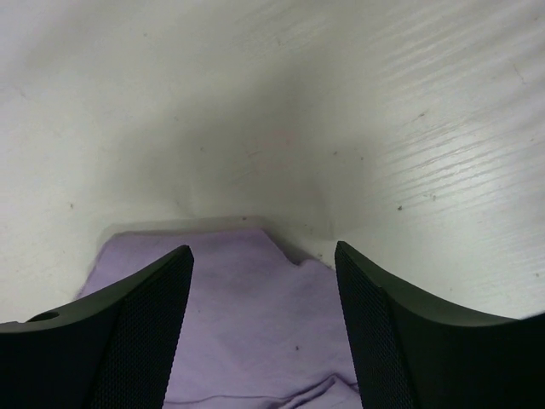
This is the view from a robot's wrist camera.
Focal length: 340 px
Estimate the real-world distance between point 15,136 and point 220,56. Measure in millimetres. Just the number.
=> 110
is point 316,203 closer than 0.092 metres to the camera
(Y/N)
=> N.
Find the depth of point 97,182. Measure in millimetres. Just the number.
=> 162
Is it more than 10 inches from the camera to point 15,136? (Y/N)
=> N.
